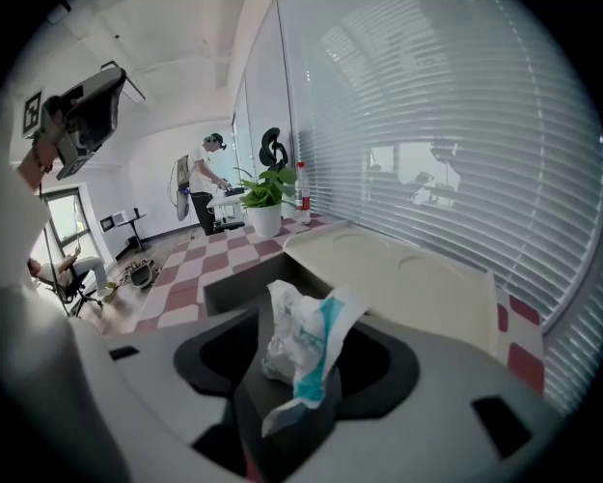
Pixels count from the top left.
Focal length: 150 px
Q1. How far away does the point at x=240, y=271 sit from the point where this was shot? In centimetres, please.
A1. 18.9 centimetres

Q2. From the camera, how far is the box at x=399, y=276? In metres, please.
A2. 0.133 metres

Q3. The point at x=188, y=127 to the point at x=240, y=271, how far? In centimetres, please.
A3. 425.1 centimetres

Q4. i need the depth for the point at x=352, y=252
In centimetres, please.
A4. 18.6 centimetres

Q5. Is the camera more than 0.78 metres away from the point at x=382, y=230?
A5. no

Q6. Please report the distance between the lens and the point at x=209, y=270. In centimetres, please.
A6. 29.4 centimetres

